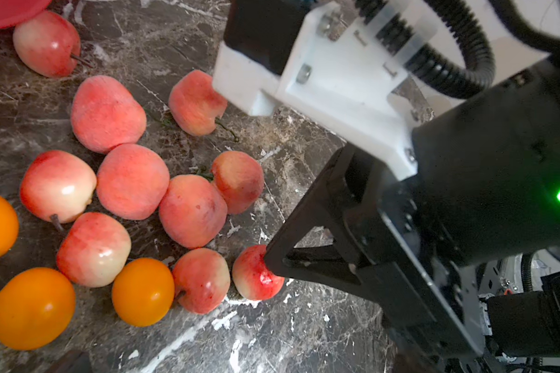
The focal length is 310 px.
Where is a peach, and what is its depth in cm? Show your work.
Pixel: (131, 175)
Endpoints: (100, 165), (162, 197)
Span in the image = √((162 − 100)² + (197 − 165)²) = 70 px
Actual span ≈ 3.7 cm
Depth = focal length × actual span / span in the image = 310 × 3.7 / 70 = 16.4 cm
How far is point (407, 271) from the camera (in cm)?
10.0
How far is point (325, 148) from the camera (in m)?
0.340
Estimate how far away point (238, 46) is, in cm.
12.8
